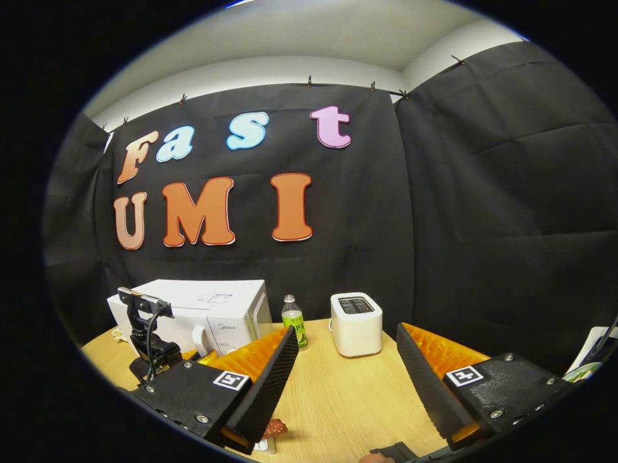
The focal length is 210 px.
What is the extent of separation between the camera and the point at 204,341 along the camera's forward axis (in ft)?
0.99

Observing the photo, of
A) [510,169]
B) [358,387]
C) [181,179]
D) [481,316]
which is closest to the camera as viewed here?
[358,387]

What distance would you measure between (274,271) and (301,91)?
1014 mm

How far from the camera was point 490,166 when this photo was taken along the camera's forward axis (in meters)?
0.49

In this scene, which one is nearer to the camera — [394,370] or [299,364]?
[394,370]

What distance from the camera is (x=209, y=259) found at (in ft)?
2.55

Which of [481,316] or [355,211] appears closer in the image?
[481,316]

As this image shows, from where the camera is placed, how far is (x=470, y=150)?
0.56m

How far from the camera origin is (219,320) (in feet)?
1.04

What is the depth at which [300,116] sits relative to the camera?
845mm

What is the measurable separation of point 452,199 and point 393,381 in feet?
2.48

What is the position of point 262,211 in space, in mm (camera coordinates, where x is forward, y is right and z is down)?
(807, -185, -88)

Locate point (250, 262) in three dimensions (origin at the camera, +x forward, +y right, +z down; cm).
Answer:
(79.4, -23.5, 13.5)

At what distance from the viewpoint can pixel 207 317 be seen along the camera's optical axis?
12.49 inches

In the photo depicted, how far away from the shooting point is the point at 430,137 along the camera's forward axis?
0.76 meters

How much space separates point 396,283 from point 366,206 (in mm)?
422

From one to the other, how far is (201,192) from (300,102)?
67.2 cm

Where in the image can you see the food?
(275, 427)
